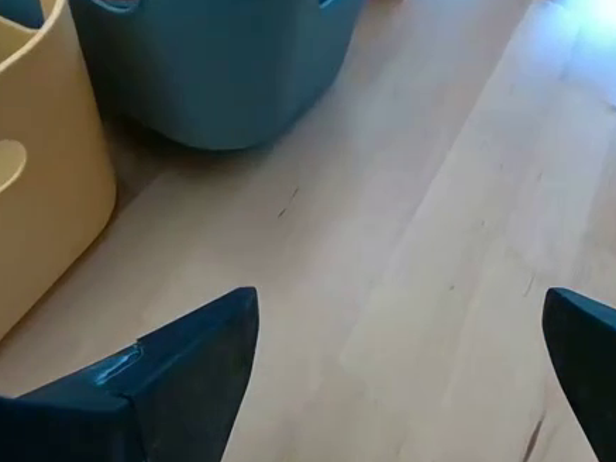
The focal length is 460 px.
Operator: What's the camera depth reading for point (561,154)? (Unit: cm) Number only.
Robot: 28.9
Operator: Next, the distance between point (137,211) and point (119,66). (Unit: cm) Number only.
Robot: 7.6
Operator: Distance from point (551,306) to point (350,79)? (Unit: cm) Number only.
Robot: 25.3
